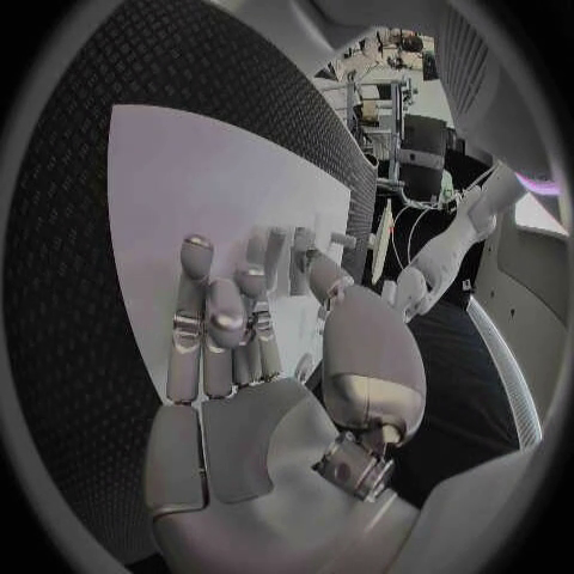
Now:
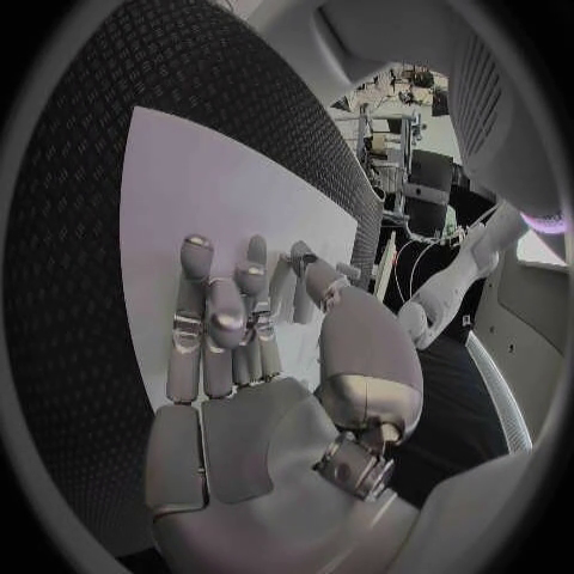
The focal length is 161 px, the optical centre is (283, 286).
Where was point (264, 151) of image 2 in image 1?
[247, 126]
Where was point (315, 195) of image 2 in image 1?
[305, 167]
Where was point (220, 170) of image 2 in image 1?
[204, 154]
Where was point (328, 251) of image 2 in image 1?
[322, 223]
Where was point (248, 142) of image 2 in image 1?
[230, 121]
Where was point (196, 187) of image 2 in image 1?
[181, 175]
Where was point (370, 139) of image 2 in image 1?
[359, 106]
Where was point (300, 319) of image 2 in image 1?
[299, 294]
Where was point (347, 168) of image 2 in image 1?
[338, 139]
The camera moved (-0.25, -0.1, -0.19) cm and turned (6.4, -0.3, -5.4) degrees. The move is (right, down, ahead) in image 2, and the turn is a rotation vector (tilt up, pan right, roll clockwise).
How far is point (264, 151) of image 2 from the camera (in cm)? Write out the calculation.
Same point in image 1: (247, 126)
Lens distortion: too large to triangulate
Depth ≈ 12.1 cm
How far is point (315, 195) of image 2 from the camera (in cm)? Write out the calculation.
Same point in image 1: (305, 167)
Lens distortion: too large to triangulate
Depth ≈ 18.9 cm
